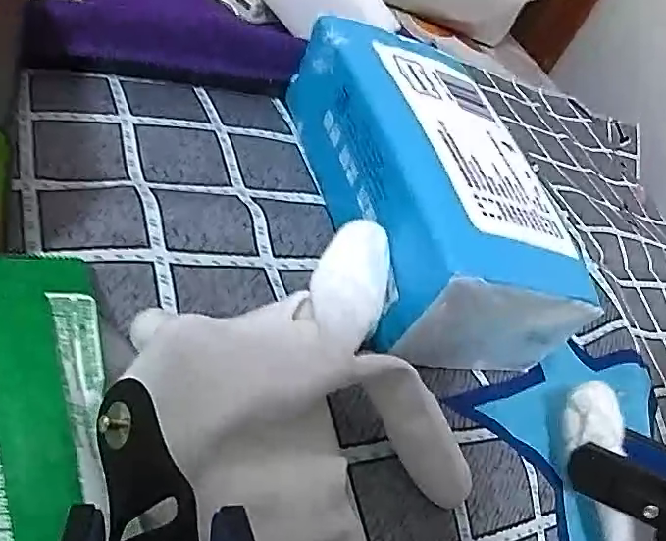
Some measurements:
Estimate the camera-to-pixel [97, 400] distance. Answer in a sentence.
The camera is 14.7 cm from pixel [97, 400].
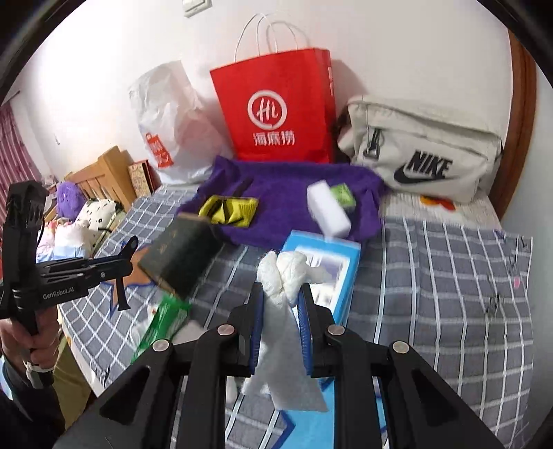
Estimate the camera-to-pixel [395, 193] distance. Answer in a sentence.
The camera is 37.3 cm from pixel [395, 193].
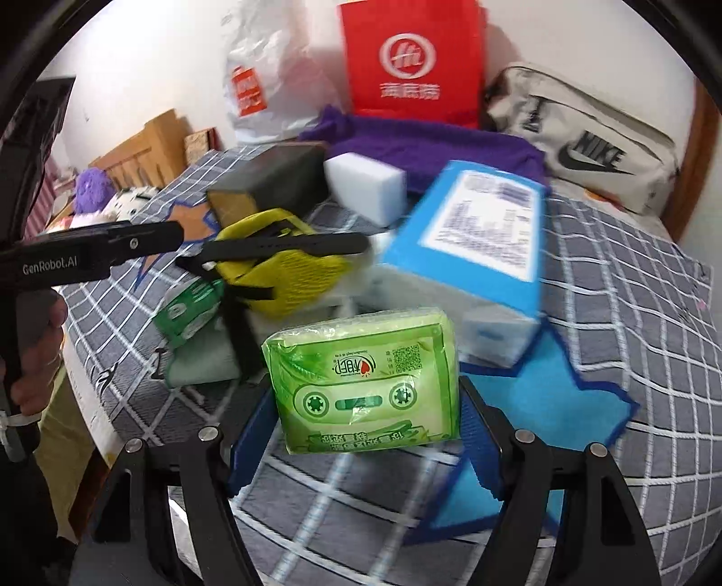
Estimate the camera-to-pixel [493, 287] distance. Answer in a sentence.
The camera is 12.7 cm from pixel [493, 287].
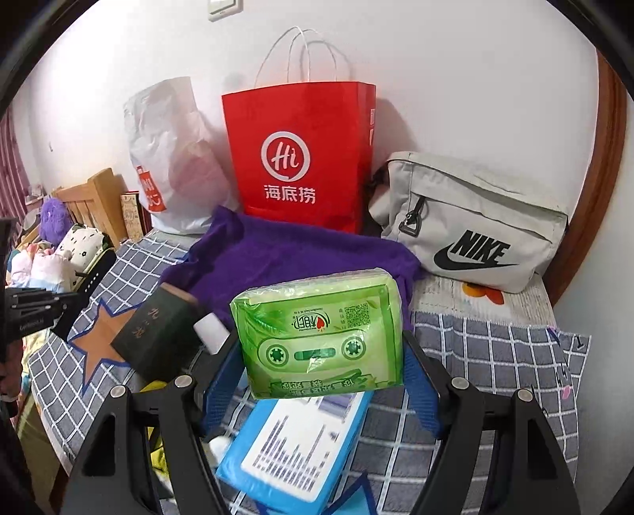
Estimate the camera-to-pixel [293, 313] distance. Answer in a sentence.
The camera is 9.6 cm from pixel [293, 313].
